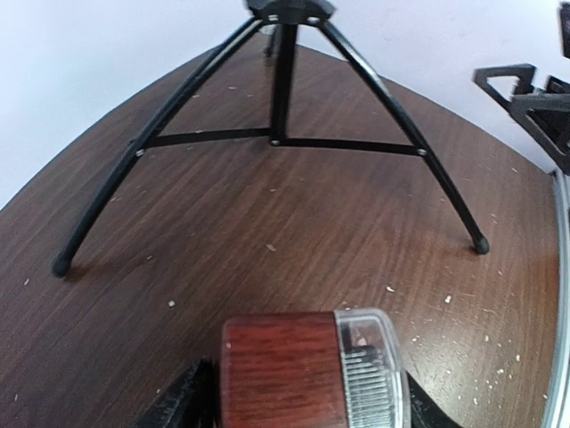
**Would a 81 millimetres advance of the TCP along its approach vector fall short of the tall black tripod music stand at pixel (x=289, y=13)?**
Yes

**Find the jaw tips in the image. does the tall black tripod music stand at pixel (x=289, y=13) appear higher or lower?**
Higher

